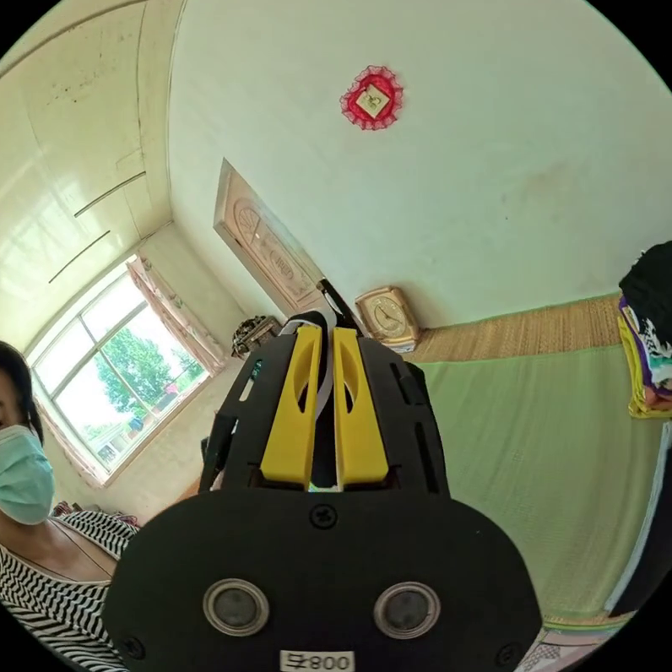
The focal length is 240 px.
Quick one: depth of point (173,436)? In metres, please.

2.590 m

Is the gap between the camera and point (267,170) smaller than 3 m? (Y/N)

Y

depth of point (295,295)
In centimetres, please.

205.5 cm

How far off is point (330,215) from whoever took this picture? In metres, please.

1.123 m

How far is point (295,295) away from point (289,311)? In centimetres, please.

28.9 cm

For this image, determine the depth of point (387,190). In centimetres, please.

84.8 cm

